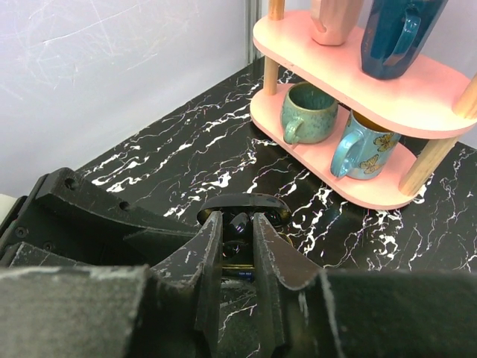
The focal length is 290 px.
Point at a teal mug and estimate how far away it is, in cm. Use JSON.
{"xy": [308, 115], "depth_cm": 50.4}
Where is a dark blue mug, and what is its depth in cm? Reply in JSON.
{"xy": [399, 25], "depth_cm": 34.1}
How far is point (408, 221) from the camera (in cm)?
49.5
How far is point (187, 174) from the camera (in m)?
0.565
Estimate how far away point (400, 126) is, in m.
0.361
